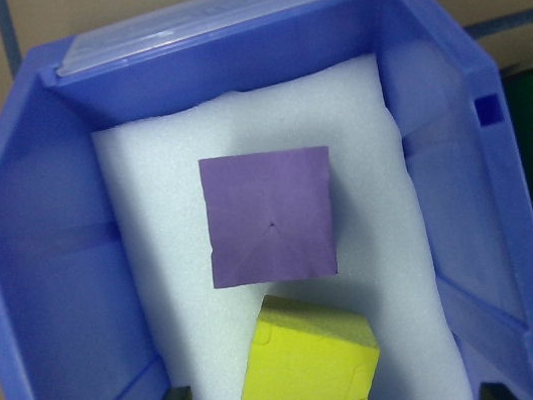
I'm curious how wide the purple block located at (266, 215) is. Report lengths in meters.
0.055 m
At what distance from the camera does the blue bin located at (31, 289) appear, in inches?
It's roughly 7.3 in from the lens.
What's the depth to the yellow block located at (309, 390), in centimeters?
I'd estimate 21.3 cm.
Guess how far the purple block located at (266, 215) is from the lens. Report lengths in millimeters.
208 mm from the camera.
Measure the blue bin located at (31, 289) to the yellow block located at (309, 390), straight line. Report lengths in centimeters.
Roughly 12.5 cm.
